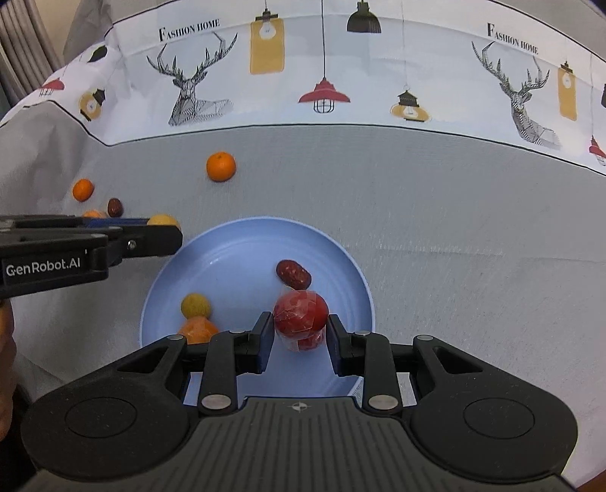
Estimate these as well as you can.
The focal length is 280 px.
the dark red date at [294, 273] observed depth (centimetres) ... 24.3
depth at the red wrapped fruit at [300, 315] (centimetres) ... 14.0
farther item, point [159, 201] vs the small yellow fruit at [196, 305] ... point [159, 201]
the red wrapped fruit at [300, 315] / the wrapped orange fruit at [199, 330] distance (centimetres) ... 10.8
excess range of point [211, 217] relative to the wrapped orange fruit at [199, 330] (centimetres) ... 10.4
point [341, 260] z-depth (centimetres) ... 24.1
